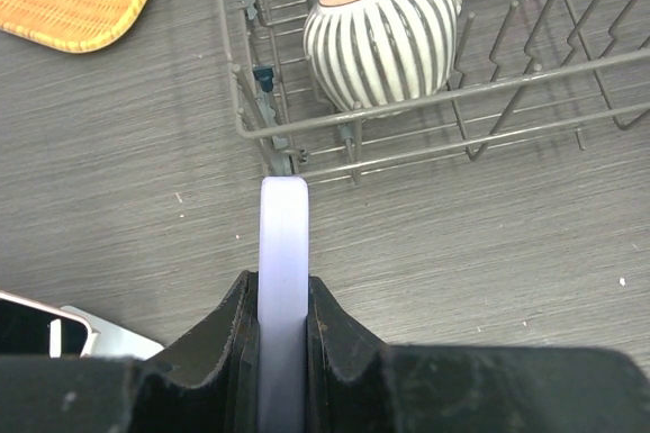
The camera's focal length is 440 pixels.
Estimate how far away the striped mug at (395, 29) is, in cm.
27.4
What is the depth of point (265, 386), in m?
0.106
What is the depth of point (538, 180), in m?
0.357
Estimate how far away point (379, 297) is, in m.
0.354
